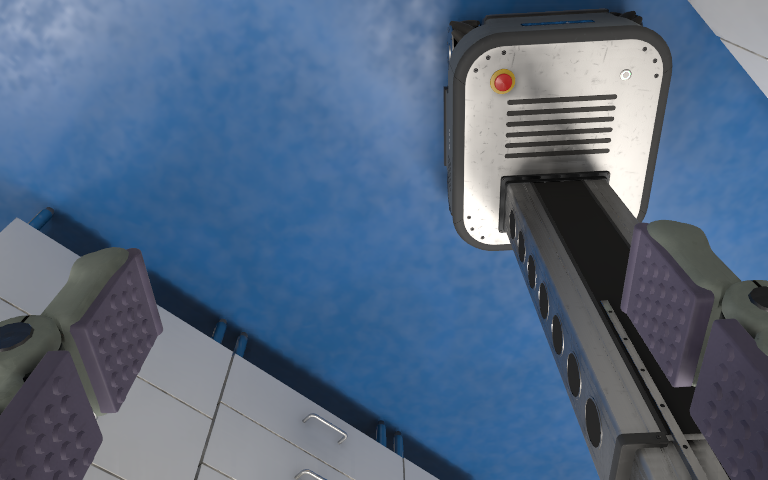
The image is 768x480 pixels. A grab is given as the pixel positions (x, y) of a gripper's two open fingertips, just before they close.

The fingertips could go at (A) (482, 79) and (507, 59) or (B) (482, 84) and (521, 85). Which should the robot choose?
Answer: B

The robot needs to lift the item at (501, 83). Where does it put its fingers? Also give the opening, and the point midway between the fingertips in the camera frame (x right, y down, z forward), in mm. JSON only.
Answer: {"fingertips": [[489, 90], [515, 72]], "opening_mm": 56, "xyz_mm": [223, -299, 1163]}

